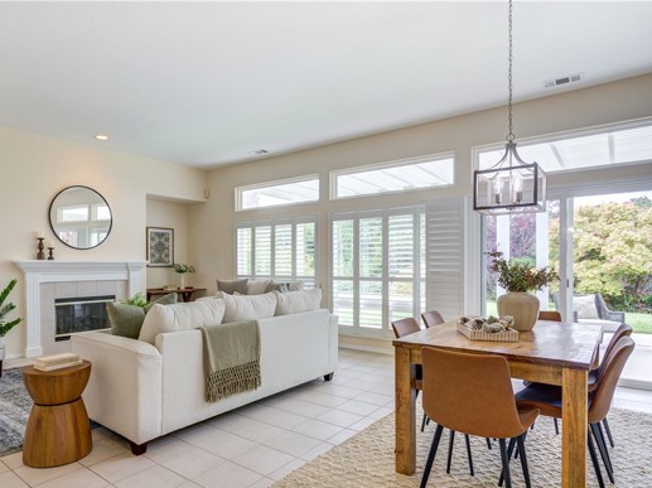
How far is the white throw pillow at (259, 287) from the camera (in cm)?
591.0
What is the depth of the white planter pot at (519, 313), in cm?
285.5
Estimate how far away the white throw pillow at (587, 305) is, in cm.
431.2
